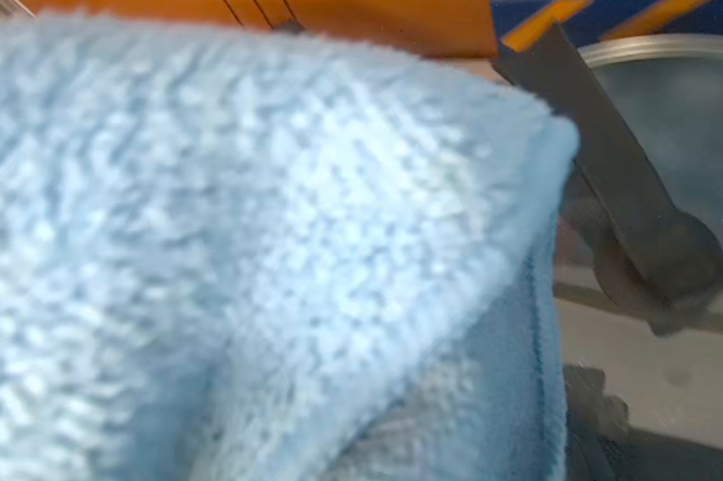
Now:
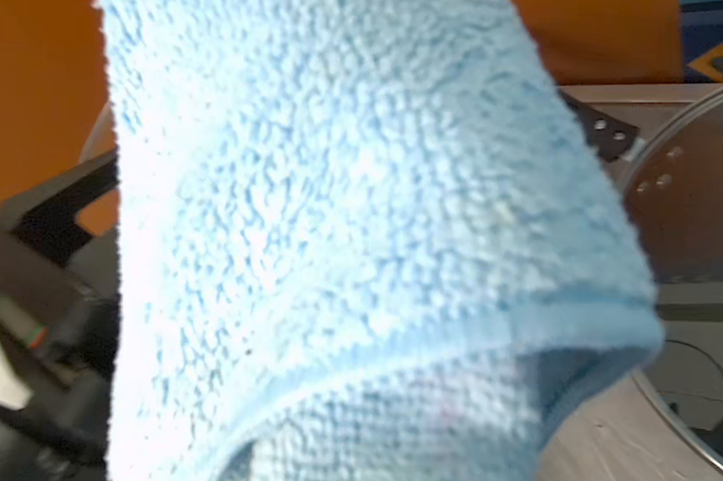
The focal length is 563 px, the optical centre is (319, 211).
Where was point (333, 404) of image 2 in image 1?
moved
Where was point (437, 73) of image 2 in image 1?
moved
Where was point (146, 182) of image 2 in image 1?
moved
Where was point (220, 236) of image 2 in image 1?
moved
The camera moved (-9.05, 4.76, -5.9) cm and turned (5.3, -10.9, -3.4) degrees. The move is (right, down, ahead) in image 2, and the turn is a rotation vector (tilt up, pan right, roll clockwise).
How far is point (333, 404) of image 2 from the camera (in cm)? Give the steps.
In image 1: it moved, so can't triangulate
Depth by eye ≈ 6.0 cm
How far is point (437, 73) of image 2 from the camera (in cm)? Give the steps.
In image 1: it moved, so can't triangulate
Depth by eye ≈ 6.3 cm
